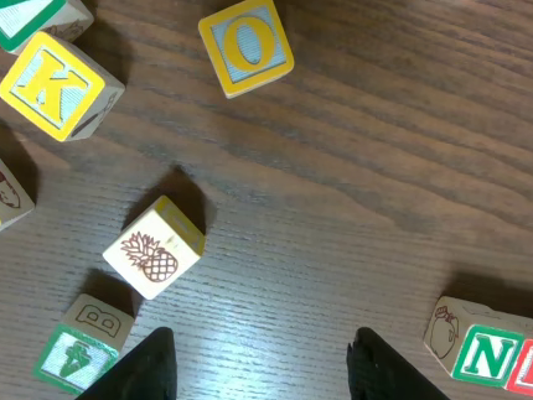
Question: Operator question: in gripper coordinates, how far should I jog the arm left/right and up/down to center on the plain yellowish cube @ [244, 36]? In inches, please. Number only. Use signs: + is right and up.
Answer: [-0.2, 2.5]

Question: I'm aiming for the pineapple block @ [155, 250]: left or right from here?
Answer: left

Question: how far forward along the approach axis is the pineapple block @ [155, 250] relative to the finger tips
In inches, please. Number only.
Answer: 2.8

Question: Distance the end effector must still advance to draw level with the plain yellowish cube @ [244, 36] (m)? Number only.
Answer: 0.093

